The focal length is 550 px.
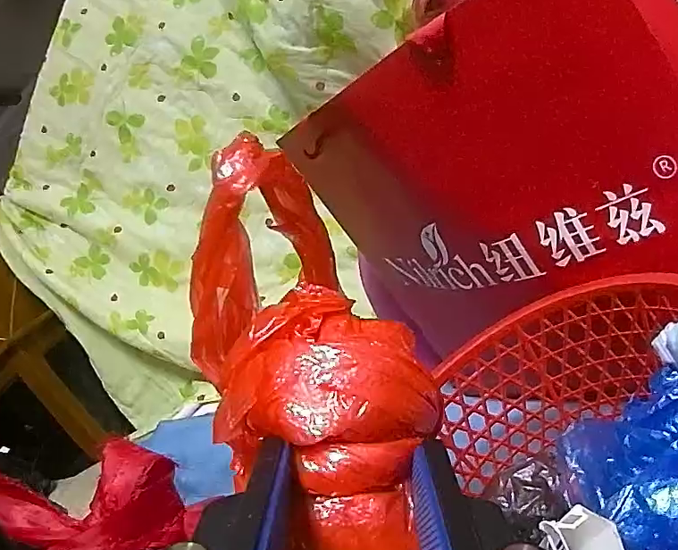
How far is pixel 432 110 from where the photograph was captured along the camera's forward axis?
30.5 centimetres

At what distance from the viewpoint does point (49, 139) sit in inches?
50.54

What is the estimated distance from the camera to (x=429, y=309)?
0.487m

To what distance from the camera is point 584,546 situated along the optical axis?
14.8 cm

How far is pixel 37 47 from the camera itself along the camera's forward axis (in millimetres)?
3342

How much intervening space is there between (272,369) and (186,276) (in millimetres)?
1189

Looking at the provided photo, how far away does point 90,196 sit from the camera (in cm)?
129.1

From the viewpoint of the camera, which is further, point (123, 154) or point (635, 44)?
point (123, 154)

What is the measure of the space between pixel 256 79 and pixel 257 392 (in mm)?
1159

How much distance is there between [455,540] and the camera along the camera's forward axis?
0.257ft

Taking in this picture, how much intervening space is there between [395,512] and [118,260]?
4.293 feet

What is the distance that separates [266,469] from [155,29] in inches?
52.06

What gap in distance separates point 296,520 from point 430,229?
0.939 feet

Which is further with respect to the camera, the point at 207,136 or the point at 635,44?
the point at 207,136

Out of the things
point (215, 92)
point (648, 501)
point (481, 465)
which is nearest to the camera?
point (648, 501)

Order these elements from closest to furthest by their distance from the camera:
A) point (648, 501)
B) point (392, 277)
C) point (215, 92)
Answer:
point (648, 501) < point (392, 277) < point (215, 92)

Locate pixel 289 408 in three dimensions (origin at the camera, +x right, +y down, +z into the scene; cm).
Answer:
(-1.1, 2.9, 11.8)

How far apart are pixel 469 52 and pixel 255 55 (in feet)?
3.272

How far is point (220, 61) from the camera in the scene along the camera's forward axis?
3.853 feet

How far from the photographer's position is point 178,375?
52.07 inches

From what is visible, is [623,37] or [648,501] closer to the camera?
[648,501]

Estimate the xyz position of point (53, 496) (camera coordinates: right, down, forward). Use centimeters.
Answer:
(-71.5, 54.2, 114.4)

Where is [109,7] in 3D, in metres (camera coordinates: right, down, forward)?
(-0.582, -0.687, 1.185)
